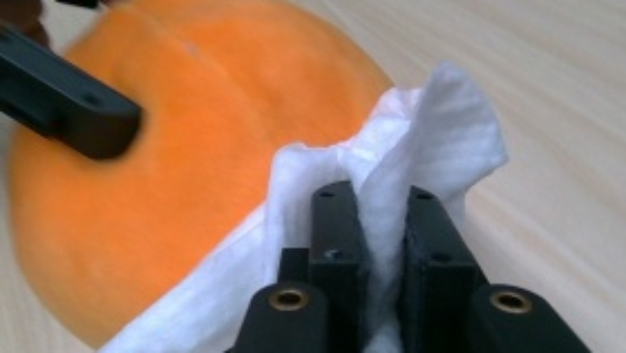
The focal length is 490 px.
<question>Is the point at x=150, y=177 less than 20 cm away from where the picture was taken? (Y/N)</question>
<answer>Y.</answer>
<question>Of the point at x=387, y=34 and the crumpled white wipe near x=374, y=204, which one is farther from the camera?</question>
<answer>the point at x=387, y=34</answer>
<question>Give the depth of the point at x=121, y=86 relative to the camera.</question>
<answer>Around 12.9 cm.</answer>
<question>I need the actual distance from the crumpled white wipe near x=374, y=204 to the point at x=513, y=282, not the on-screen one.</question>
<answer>Best guess: 10.5 cm.</answer>
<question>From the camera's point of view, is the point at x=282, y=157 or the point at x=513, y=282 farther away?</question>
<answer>the point at x=513, y=282</answer>
